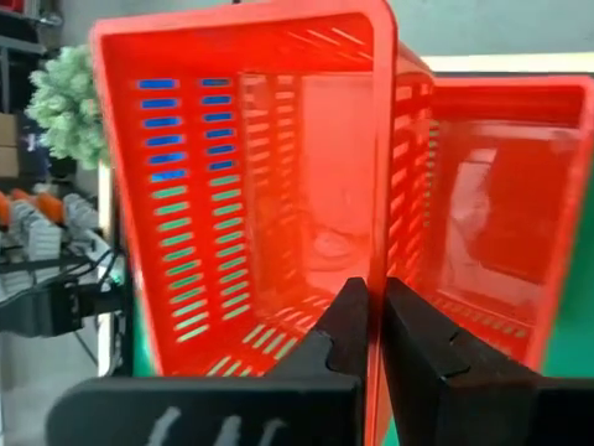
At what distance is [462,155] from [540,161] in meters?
0.04

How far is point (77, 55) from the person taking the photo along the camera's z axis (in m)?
0.53

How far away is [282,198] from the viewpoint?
19.8 centimetres

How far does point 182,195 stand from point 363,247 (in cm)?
8.3

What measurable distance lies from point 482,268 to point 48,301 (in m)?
0.63

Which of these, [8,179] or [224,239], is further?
[8,179]

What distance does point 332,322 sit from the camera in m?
0.08

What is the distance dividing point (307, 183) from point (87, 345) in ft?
13.50

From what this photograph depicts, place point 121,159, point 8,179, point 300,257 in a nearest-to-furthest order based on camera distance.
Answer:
point 121,159 → point 300,257 → point 8,179

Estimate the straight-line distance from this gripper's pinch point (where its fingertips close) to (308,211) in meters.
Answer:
0.09

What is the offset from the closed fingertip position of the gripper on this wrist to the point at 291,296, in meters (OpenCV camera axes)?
(-0.023, 0.019, 0.103)

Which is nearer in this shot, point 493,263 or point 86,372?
point 493,263

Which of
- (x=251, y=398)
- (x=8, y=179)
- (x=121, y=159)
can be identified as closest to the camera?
(x=251, y=398)

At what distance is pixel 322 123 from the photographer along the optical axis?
0.589 feet

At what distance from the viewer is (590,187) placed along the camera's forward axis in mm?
211

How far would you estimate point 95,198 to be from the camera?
3.30 meters

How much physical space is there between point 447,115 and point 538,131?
5.1cm

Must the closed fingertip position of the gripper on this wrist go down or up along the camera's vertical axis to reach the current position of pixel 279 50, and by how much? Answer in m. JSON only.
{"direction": "up", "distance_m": 0.076}

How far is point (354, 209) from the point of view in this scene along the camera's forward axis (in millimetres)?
183

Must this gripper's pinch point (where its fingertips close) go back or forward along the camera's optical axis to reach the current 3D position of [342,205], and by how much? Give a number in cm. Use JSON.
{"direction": "forward", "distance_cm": 7.8}

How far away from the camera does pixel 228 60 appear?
0.512 ft

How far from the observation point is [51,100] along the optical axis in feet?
1.72

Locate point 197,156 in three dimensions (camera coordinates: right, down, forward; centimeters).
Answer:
(-4.2, -2.9, 17.8)

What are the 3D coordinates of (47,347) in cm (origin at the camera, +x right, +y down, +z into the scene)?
(-258.8, 130.0, 439.3)

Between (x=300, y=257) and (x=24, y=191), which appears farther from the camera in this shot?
(x=24, y=191)

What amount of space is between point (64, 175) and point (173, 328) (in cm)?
398.3

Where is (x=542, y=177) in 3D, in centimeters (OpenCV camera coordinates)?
(14.0, -2.6, 21.6)
